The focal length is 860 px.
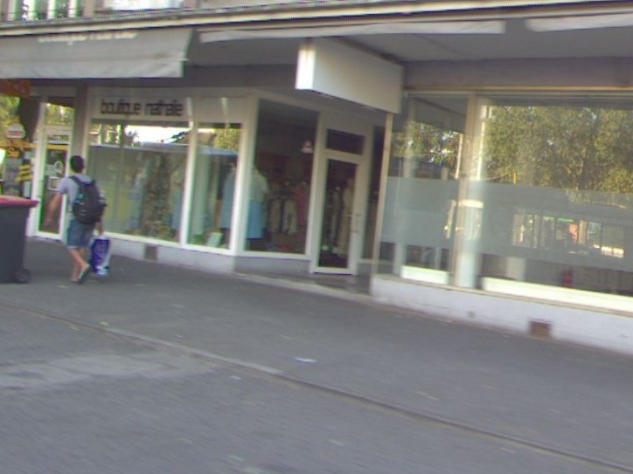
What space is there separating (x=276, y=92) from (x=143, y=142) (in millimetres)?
4853

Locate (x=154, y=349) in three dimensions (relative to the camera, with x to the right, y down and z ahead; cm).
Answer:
(-147, 103, 876)

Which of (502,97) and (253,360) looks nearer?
(253,360)

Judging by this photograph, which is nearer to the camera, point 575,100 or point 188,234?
point 575,100

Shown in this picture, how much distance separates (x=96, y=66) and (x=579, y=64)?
22.5ft

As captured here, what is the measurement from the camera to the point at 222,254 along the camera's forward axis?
585 inches

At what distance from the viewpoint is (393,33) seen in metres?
9.67

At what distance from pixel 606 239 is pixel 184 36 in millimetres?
6088

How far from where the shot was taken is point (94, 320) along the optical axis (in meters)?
9.88

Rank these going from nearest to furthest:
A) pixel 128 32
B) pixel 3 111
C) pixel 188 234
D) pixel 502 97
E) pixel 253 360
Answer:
pixel 253 360 < pixel 502 97 < pixel 128 32 < pixel 188 234 < pixel 3 111

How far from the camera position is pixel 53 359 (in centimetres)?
802

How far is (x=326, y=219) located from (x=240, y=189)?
4.43m

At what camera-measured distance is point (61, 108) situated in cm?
2031

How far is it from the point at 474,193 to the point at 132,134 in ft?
29.4

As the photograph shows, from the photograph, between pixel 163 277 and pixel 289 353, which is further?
pixel 163 277

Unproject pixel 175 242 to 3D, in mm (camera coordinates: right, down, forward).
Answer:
(-2434, 94, 16768)

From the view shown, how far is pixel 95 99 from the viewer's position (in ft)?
57.6

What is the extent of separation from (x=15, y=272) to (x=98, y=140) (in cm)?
618

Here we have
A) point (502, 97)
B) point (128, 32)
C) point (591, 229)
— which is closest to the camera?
point (591, 229)

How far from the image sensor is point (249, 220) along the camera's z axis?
15.0m

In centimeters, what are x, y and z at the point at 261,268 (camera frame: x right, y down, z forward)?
(-83, 50, 1493)

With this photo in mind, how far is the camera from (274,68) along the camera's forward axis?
14.2m

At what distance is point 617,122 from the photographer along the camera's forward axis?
12.4 metres
